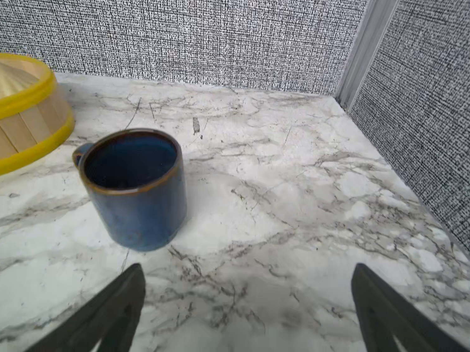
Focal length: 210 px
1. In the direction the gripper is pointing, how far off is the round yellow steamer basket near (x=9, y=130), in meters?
0.137
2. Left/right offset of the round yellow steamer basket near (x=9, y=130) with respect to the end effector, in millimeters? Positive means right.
-234
